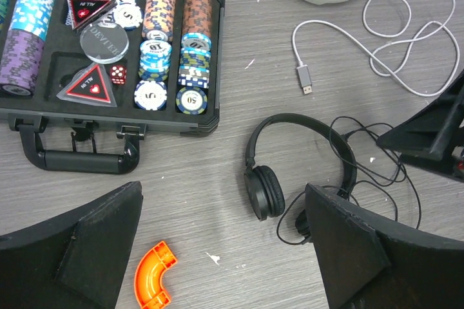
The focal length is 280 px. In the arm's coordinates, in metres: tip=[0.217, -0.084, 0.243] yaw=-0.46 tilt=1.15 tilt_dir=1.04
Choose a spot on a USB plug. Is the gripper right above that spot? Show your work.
USB plug: at (304, 76)
Spot straight below the gripper: (200, 216)
Offset right in the picture ≈ 0.157 m
Offset up in the picture ≈ 0.214 m
Picture right, in the arm's axes = (cos(yaw), sin(yaw)) = (cos(-0.46), sin(-0.46)) = (0.896, -0.444)
Picture up, in the arm's axes = (-sin(yaw), cos(yaw)) = (0.444, 0.896)
Move = offset right * picture right + offset up * picture up = 0.157 * (0.896, -0.444) + 0.214 * (0.444, 0.896) = (0.236, 0.122) m
New position = tip + move = (0.217, -0.084) + (0.236, 0.122) = (0.453, 0.038) m
Length of the move = sqrt(0.236^2 + 0.122^2) = 0.266 m
Lined up (within 0.02 m)? 0.266 >= 0.02, so no
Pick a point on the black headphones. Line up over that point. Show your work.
Black headphones: at (262, 185)
Spot straight below the gripper: (200, 216)
Offset right in the picture ≈ 0.071 m
Offset up in the picture ≈ 0.033 m
Picture right, in the arm's axes = (cos(yaw), sin(yaw)) = (cos(-0.46), sin(-0.46)) = (0.896, -0.444)
Picture up, in the arm's axes = (-sin(yaw), cos(yaw)) = (0.444, 0.896)
Move = offset right * picture right + offset up * picture up = 0.071 * (0.896, -0.444) + 0.033 * (0.444, 0.896) = (0.078, -0.002) m
New position = tip + move = (0.217, -0.084) + (0.078, -0.002) = (0.295, -0.086) m
Length of the move = sqrt(0.078^2 + (-0.002)^2) = 0.078 m
Lined up before moving (within 0.02 m)? 0.078 >= 0.02, so no
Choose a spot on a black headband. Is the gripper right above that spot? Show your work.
Black headband: at (310, 122)
Spot straight below the gripper: (200, 216)
Offset right in the picture ≈ 0.160 m
Offset up in the picture ≈ 0.136 m
Picture right, in the arm's axes = (cos(yaw), sin(yaw)) = (cos(-0.46), sin(-0.46)) = (0.896, -0.444)
Picture up, in the arm's axes = (-sin(yaw), cos(yaw)) = (0.444, 0.896)
Move = offset right * picture right + offset up * picture up = 0.160 * (0.896, -0.444) + 0.136 * (0.444, 0.896) = (0.204, 0.051) m
New position = tip + move = (0.217, -0.084) + (0.204, 0.051) = (0.421, -0.033) m
Length of the move = sqrt(0.204^2 + 0.051^2) = 0.210 m
Lined up (within 0.02 m)? 0.210 >= 0.02, so no
